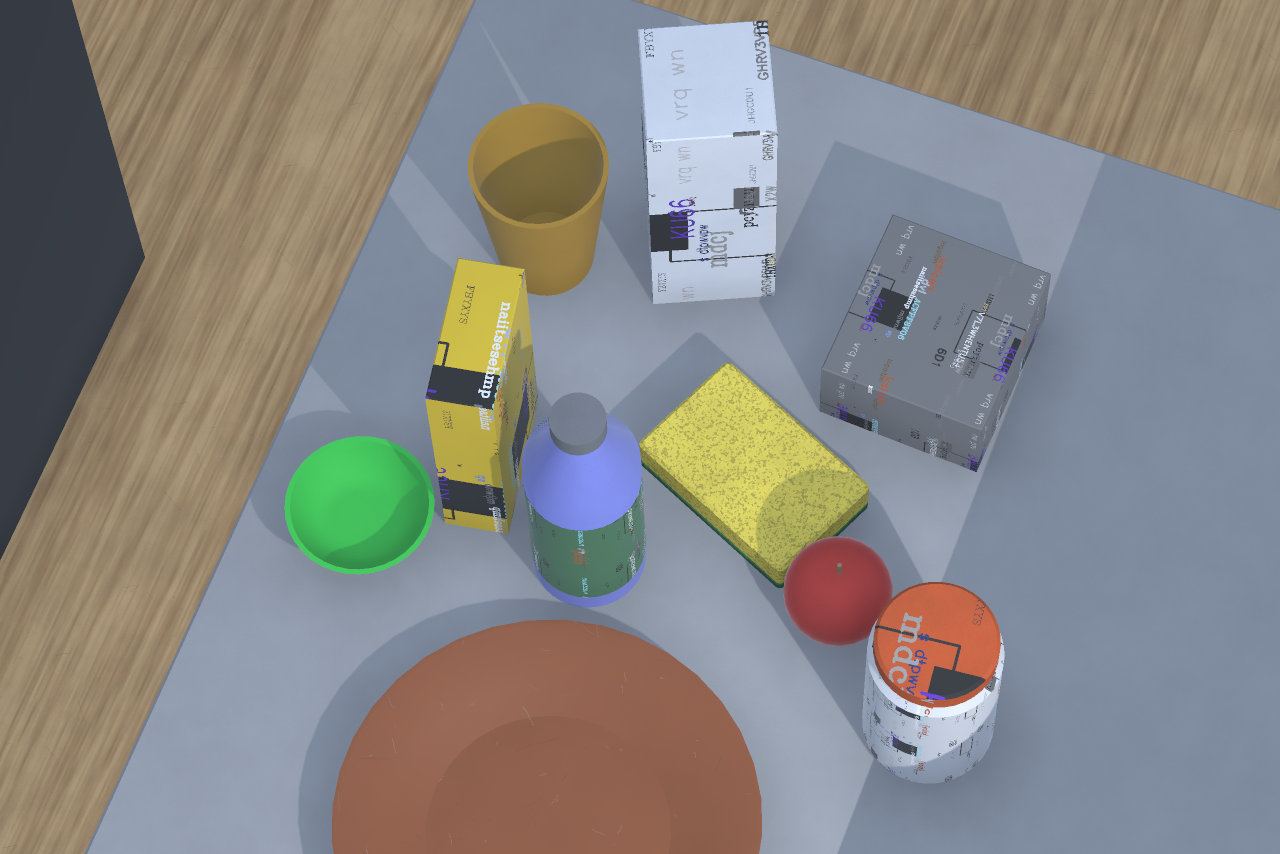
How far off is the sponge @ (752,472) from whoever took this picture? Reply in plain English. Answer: The camera is separated from the sponge @ (752,472) by 2.4 metres.
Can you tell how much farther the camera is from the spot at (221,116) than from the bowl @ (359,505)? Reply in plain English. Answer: The depth of the spot at (221,116) exceeds that of the bowl @ (359,505) by 0.8 metres.
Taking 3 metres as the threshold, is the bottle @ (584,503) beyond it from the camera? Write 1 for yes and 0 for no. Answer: 0
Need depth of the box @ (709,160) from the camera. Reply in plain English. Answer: From where the picture was taken, the box @ (709,160) is about 2.3 metres away.
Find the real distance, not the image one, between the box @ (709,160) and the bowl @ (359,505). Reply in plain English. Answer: distance from the box @ (709,160) to the bowl @ (359,505) is roughly 0.3 metres
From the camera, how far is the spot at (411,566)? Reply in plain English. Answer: Seen from the camera, the spot at (411,566) lies at a depth of 2.4 metres.
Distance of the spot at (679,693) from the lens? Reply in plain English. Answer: The camera sees the spot at (679,693) at a depth of 2.3 metres.
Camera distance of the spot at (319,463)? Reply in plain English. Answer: Along the camera's viewing axis, the spot at (319,463) is 2.4 metres out.
